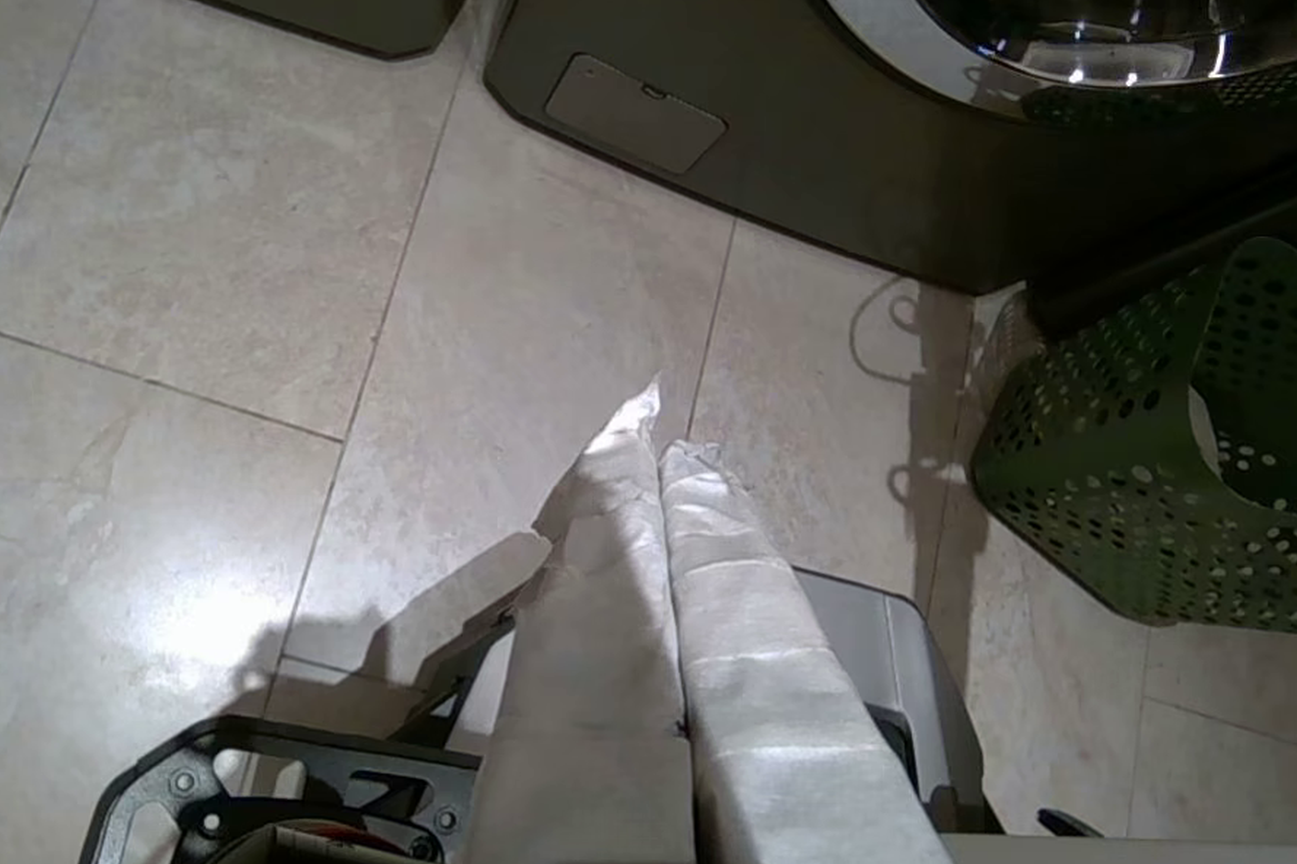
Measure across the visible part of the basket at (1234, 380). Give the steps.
True size ~ 40.6 cm
Edges: (1217, 624), (1244, 242)
Apparent size = sqrt((1244 - 1217)**2 + (624 - 242)**2) = 383 px
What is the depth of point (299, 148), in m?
0.945
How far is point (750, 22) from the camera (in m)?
0.804
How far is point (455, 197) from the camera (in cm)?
99.0
